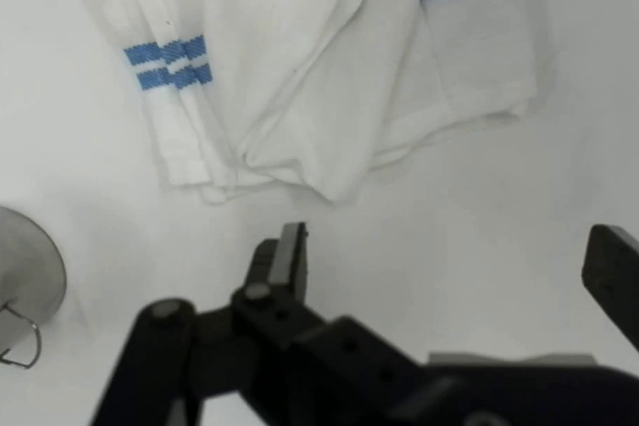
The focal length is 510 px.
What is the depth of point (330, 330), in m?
0.095
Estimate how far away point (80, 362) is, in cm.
36.1
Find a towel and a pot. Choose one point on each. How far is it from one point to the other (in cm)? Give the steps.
Towel: at (318, 63), depth ≈ 28.1 cm
Pot: at (12, 252), depth ≈ 30.4 cm
Difference across the image ≈ 21.2 cm
Depth difference = 30.4 - 28.1 = 2.3 cm
Distance = √(difference across the image² + depth difference²) = √(21.2² + 2.3²) = 21.3 cm
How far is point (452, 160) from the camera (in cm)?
28.7
